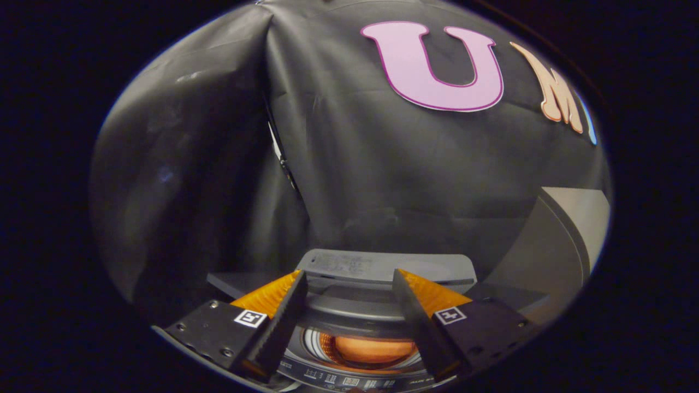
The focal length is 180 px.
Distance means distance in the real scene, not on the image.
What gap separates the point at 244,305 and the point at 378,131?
0.865ft

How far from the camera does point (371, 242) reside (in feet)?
1.199

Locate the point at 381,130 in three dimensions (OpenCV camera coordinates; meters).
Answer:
(0.040, -0.118, 0.228)

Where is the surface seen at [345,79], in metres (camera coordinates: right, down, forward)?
(-0.011, -0.196, 0.189)

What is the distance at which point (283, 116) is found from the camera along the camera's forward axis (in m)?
0.238

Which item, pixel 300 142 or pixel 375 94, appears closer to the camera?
pixel 375 94

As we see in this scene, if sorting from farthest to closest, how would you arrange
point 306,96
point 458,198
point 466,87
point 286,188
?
point 286,188 > point 458,198 > point 306,96 > point 466,87

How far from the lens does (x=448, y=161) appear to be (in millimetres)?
231

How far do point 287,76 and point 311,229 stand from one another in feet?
1.135

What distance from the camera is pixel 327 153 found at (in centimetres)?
27.2

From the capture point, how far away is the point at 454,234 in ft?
0.994

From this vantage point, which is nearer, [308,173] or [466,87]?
[466,87]

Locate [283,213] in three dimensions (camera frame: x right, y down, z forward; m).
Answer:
(-0.144, 0.022, 0.349)

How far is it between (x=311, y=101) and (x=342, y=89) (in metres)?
0.053

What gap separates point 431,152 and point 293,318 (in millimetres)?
269

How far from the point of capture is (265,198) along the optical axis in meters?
0.324

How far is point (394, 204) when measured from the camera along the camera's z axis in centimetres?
30.7

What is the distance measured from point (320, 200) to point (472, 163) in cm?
27.1

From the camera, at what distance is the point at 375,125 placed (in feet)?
0.741

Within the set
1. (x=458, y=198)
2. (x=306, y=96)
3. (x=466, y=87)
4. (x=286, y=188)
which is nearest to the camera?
(x=466, y=87)

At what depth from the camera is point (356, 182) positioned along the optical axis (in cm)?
29.6

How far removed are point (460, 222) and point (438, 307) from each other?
262 millimetres

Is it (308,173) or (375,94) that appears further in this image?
(308,173)
